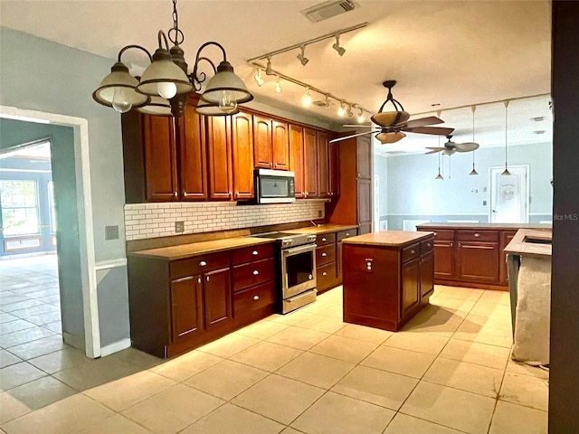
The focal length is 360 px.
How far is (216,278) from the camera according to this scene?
3.47 m

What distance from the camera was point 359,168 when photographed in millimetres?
6070

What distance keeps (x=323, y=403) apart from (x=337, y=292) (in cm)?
289

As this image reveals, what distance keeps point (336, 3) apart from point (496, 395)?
2824 mm

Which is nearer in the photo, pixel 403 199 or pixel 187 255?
pixel 187 255

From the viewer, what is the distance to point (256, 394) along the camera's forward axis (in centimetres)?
251

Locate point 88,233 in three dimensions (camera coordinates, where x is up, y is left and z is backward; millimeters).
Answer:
(-145, 1739, -3092)

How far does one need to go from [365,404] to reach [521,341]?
1459 millimetres

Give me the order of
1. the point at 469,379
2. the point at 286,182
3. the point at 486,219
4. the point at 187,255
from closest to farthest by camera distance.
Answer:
the point at 469,379, the point at 187,255, the point at 286,182, the point at 486,219

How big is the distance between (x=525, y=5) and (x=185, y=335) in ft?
12.0

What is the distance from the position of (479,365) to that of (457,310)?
4.78 feet

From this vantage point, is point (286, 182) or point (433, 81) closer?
point (433, 81)

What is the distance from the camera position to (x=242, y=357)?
311 centimetres

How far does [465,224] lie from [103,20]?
508 centimetres

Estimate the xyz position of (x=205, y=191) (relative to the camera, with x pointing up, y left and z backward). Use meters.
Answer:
(0.28, 0.90, -3.83)

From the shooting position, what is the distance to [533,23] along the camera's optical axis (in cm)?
274

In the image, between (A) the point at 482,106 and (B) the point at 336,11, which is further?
(A) the point at 482,106

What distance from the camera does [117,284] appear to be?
3.30 meters

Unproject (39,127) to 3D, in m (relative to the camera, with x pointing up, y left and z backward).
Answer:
(0.91, 2.53, -3.61)

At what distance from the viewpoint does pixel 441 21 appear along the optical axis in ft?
8.77

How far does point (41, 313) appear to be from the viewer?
4.55m

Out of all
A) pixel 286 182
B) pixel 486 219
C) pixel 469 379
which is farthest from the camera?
pixel 486 219

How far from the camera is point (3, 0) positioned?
2229 millimetres
